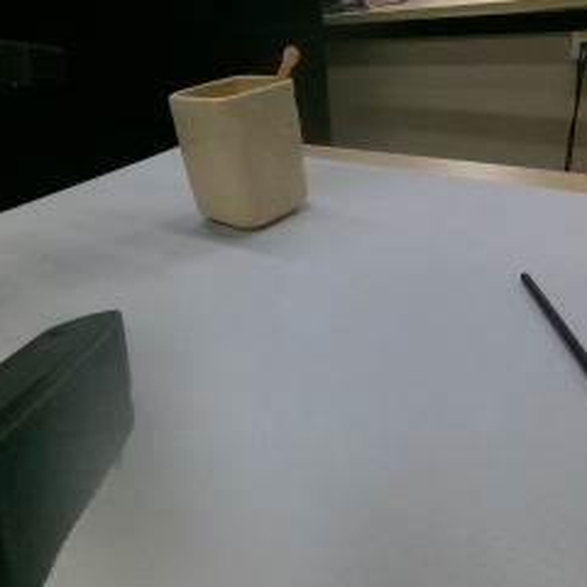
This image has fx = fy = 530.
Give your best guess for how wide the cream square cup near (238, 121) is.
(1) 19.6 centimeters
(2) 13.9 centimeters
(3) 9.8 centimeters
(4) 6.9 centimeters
(3)
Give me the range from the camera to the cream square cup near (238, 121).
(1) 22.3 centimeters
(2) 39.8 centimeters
(2)
